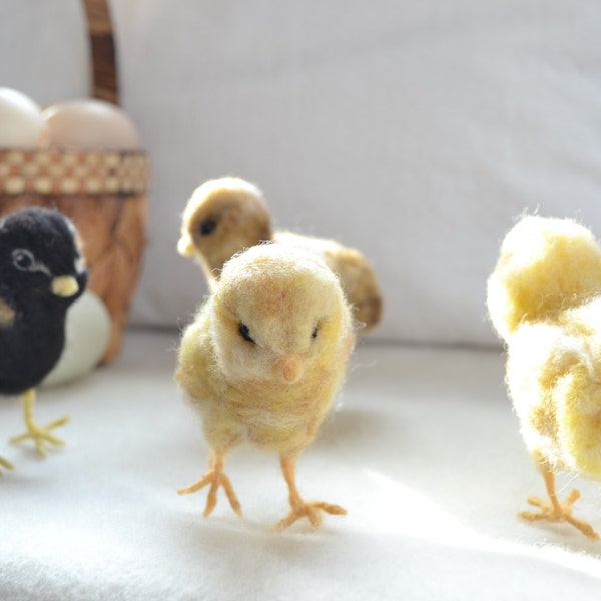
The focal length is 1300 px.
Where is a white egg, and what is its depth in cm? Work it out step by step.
Location: (90, 126)
Edge pixels: (43, 118), (137, 133)
Size in the image = √((137 - 43)² + (133 - 118)²) = 95 px
Physical size ≈ 5.1 cm
Depth = focal length · physical size / size in the image = 1300 · 5.1 / 95 = 69.8 cm
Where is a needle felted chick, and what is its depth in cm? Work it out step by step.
Location: (265, 364)
Edge pixels: (239, 514), (281, 245)
Size in the image = √((281 - 239)² + (514 - 245)²) = 272 px
Physical size ≈ 9.7 cm
Depth = focal length · physical size / size in the image = 1300 · 9.7 / 272 = 46.4 cm
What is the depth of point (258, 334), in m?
0.449
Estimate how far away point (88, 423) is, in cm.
62.2
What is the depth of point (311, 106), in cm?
78.4
